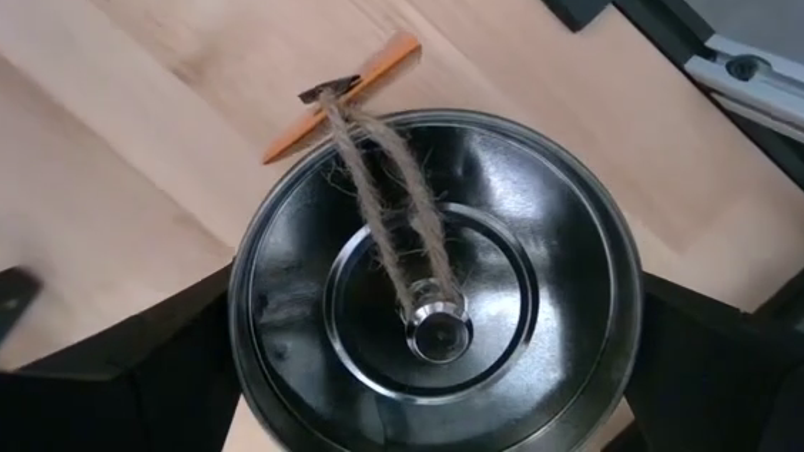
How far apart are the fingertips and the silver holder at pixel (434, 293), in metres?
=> 0.026m
